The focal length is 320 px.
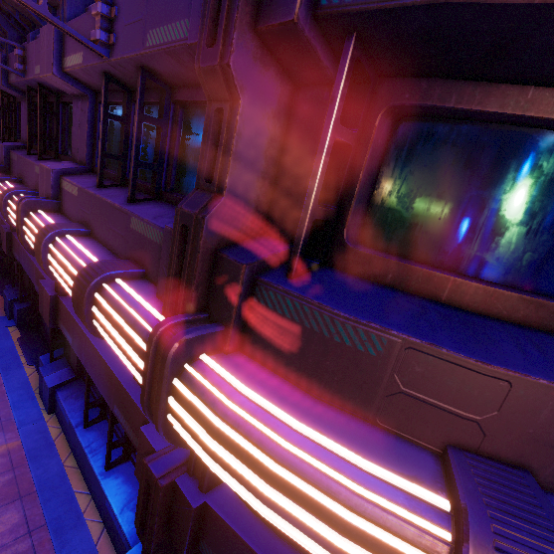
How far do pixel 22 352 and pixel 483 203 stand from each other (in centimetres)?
1120

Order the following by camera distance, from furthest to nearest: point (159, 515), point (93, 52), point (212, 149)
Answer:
point (93, 52) → point (159, 515) → point (212, 149)

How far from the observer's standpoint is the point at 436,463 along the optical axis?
191cm

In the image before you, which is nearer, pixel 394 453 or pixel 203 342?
pixel 394 453

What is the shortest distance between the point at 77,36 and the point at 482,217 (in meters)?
4.65

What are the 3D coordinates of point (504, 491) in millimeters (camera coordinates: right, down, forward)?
(1188, 1127, 1701)

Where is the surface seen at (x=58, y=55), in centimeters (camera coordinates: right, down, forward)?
(-359, -362, 512)

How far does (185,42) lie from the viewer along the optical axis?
9.41 feet

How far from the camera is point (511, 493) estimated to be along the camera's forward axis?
1.70m

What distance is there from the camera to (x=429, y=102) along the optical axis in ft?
7.09

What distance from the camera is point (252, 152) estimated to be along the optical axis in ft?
8.14

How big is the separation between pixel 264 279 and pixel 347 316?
0.68 meters

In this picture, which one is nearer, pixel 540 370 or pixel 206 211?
pixel 540 370

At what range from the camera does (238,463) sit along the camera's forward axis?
189 cm

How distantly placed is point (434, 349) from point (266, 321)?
3.70ft

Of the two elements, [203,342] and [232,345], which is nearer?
[203,342]

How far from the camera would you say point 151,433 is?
3648 mm

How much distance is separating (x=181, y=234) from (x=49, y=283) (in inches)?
231

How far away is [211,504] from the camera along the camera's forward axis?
3028mm

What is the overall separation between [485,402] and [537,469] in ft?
1.73

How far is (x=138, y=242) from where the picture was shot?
3.71 metres

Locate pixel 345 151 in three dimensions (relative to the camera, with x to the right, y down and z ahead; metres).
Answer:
(0.50, -0.93, 2.42)

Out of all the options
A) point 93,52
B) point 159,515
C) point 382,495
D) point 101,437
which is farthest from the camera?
point 101,437
